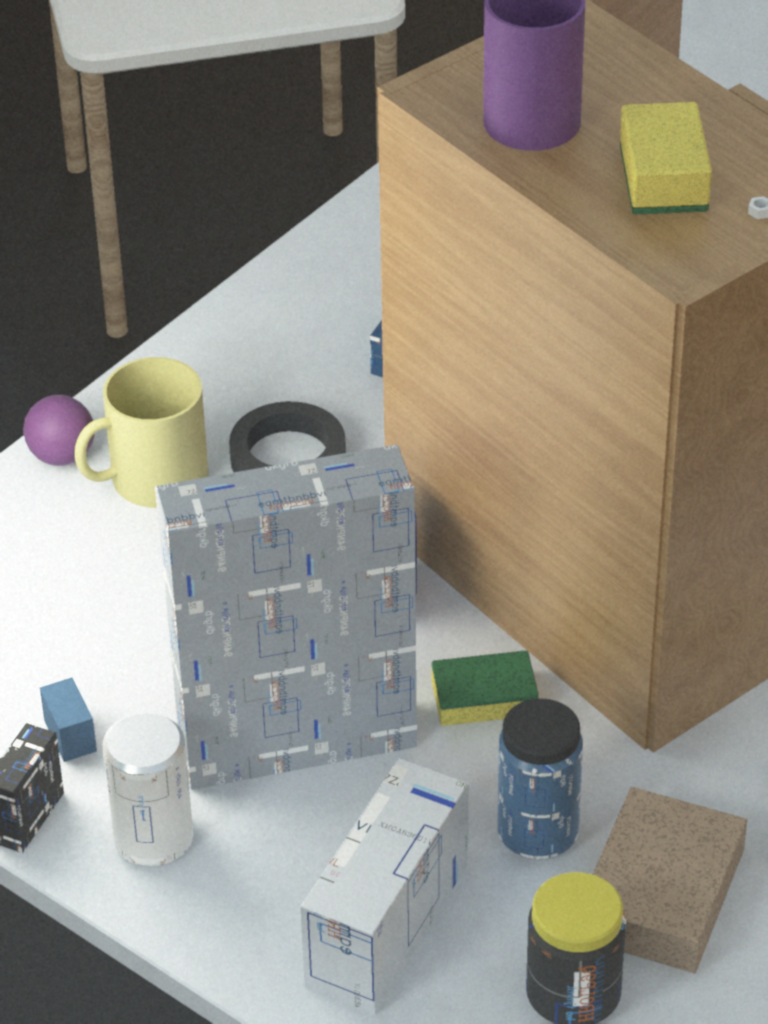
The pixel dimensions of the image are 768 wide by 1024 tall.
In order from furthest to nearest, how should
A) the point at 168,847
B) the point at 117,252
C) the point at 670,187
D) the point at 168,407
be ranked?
the point at 117,252
the point at 168,407
the point at 168,847
the point at 670,187

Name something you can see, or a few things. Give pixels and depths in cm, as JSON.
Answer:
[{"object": "sponge", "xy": [482, 686], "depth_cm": 253.1}, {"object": "jar", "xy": [539, 778], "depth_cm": 235.1}]

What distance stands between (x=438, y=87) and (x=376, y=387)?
53.1 cm

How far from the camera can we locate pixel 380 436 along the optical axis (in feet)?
9.208

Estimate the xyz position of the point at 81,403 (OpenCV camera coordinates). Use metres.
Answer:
(-0.283, -0.102, 2.766)

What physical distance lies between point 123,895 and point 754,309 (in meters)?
0.699

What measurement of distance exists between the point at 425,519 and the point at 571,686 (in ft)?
0.678

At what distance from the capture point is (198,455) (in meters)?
2.724

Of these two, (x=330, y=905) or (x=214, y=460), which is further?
(x=214, y=460)

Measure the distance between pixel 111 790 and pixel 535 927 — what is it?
14.59 inches

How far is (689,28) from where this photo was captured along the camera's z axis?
10.805 ft

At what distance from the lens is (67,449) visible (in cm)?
274.3

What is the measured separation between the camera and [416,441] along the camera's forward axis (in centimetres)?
258.8

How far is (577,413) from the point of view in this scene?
235.3cm

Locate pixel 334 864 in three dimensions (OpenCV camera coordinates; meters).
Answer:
(-0.038, 0.274, 2.294)

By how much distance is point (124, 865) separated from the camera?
2.428 metres

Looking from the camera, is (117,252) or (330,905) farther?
(117,252)

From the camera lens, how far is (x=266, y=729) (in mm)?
2457
